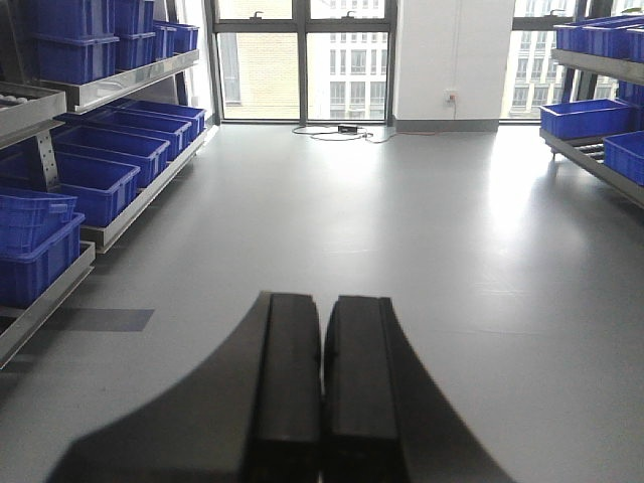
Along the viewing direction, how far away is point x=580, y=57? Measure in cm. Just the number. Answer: 299.9
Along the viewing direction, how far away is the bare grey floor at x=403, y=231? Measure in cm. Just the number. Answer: 243.8
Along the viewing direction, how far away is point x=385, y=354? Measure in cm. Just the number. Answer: 9.8
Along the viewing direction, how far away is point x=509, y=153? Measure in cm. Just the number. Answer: 373.7
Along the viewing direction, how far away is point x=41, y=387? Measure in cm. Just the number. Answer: 141.6
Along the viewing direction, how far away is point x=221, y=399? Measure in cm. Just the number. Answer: 8.1
